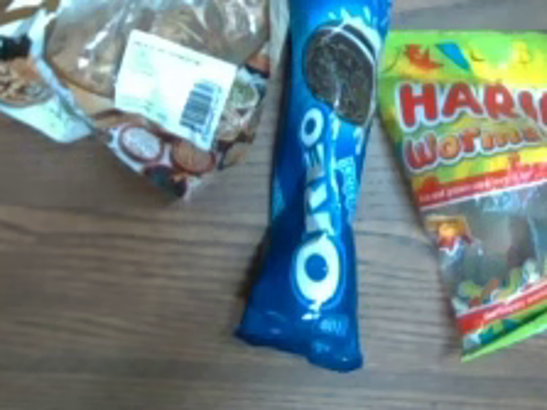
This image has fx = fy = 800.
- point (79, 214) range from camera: 39.8 cm
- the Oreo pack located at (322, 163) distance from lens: 36.1 cm
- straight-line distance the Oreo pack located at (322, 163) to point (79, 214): 12.6 cm
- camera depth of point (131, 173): 39.8 cm
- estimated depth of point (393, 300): 40.4 cm
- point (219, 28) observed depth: 36.0 cm
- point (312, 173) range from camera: 36.3 cm
